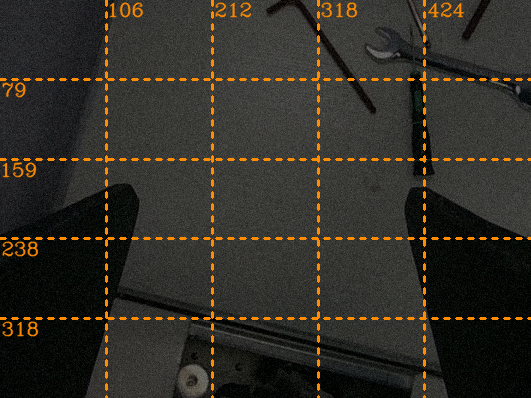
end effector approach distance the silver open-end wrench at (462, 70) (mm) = 246
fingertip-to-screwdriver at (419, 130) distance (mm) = 296
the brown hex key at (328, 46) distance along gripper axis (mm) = 270
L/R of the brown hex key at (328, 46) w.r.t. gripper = right
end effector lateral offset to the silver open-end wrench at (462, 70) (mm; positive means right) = +170
